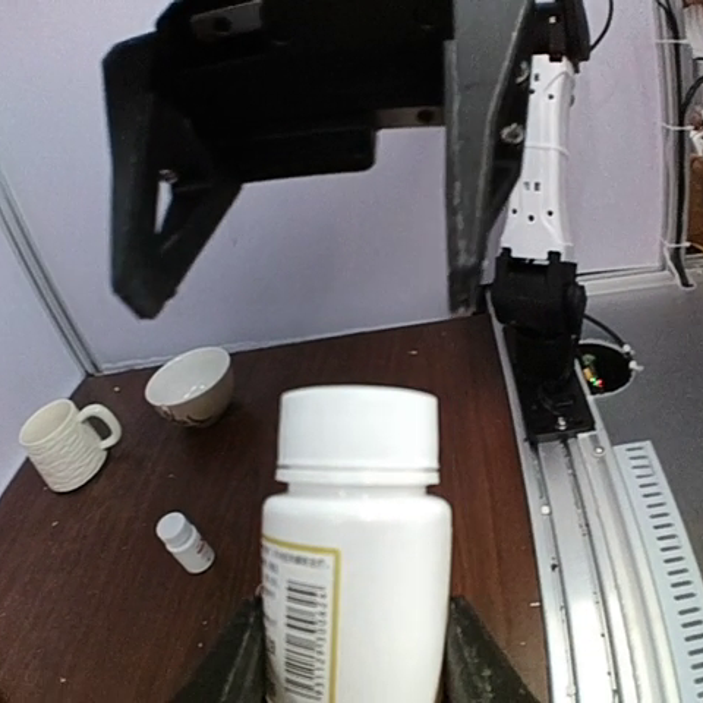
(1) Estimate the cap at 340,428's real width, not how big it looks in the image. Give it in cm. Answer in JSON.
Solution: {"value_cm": 1.3}
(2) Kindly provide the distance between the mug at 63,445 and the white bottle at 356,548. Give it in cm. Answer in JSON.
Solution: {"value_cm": 59.4}
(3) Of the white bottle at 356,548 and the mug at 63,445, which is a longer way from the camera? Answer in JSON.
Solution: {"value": "mug"}
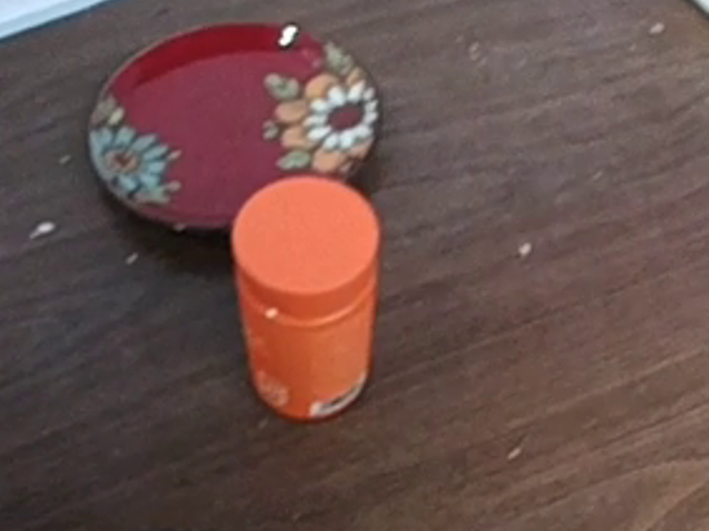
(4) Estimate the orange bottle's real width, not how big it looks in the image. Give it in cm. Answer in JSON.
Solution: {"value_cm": 4.9}
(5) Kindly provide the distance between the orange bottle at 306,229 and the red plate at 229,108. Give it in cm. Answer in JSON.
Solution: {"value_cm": 19.3}
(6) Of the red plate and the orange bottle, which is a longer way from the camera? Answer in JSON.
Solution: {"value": "red plate"}
